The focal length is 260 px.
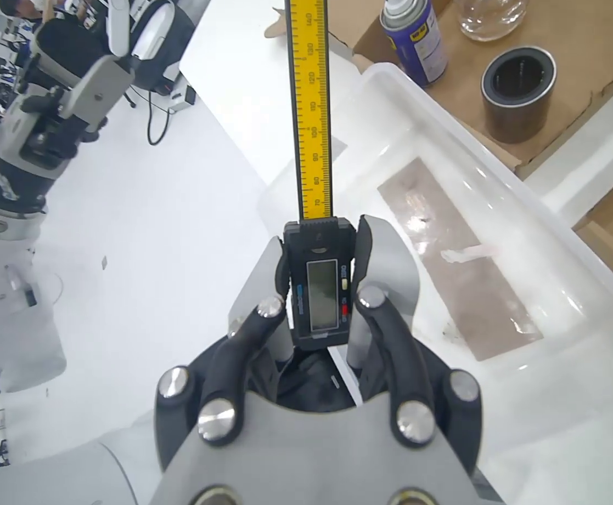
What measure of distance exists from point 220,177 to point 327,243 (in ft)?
5.984

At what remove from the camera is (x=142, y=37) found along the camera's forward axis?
6.404 feet

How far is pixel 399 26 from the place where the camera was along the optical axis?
207 millimetres

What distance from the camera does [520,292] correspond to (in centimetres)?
22.4

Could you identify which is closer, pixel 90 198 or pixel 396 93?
pixel 396 93

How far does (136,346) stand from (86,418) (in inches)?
47.03

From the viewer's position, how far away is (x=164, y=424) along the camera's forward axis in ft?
0.214

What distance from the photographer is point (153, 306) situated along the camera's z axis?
7.030ft

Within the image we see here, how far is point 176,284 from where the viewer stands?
1.974 meters

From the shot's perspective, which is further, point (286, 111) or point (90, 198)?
point (90, 198)

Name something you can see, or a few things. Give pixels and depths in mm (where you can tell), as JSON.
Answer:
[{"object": "clear plastic bin", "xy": [526, 198]}, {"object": "digital caliper", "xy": [312, 91], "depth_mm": 100}]

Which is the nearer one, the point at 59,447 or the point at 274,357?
the point at 274,357

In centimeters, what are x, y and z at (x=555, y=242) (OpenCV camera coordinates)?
(21.7, -0.8, 20.8)

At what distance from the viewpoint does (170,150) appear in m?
2.199

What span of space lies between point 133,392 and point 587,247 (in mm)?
2859

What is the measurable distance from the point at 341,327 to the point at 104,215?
11.584ft

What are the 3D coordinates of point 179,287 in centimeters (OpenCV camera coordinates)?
(-91.6, 25.5, 194.6)

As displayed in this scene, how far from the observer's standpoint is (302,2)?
0.289 ft
